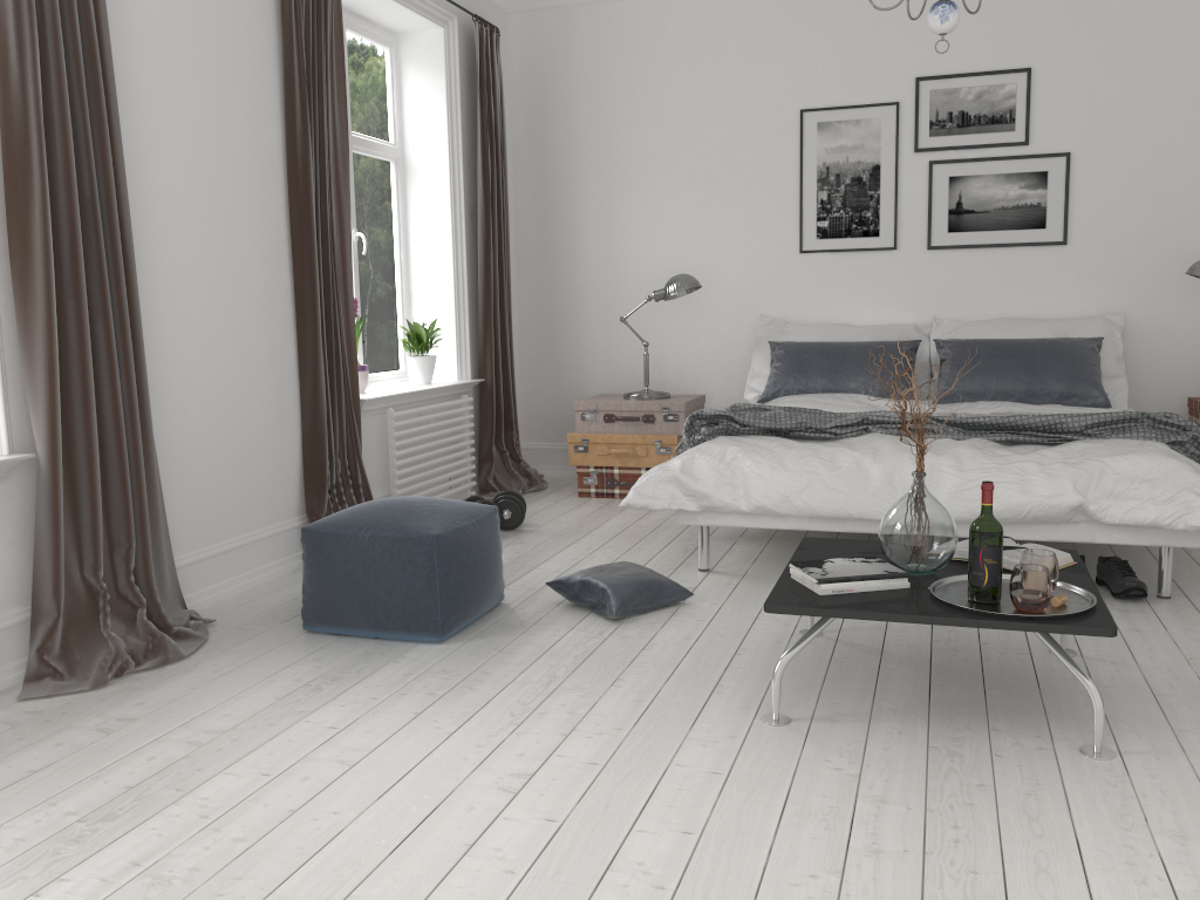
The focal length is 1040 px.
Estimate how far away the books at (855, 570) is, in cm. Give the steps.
Endpoints: (793, 576), (900, 569)
Real size ~ 29.2 cm
Size in pixels = sqrt((900 - 793)**2 + (576 - 569)**2) = 107 px
Distance from the camera = focal length * real size / size in pixels = 1040 * 29.2 / 107 = 283.8 cm
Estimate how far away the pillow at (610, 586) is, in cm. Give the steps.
Endpoints: (547, 582), (691, 596)
Real size ~ 52.3 cm
Size in pixels = sqrt((691 - 547)**2 + (596 - 582)**2) = 145 px
Distance from the camera = focal length * real size / size in pixels = 1040 * 52.3 / 145 = 375.1 cm
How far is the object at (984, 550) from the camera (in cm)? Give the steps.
Endpoints: (987, 481), (983, 604)
Real size ~ 31.1 cm
Size in pixels = sqrt((987 - 983)**2 + (604 - 481)**2) = 123 px
Distance from the camera = focal length * real size / size in pixels = 1040 * 31.1 / 123 = 263.0 cm
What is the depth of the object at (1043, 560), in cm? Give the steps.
Endpoints: (1024, 549), (1058, 578)
Real size ~ 11.6 cm
Size in pixels = sqrt((1058 - 1024)**2 + (578 - 549)**2) = 45 px
Distance from the camera = focal length * real size / size in pixels = 1040 * 11.6 / 45 = 268.1 cm
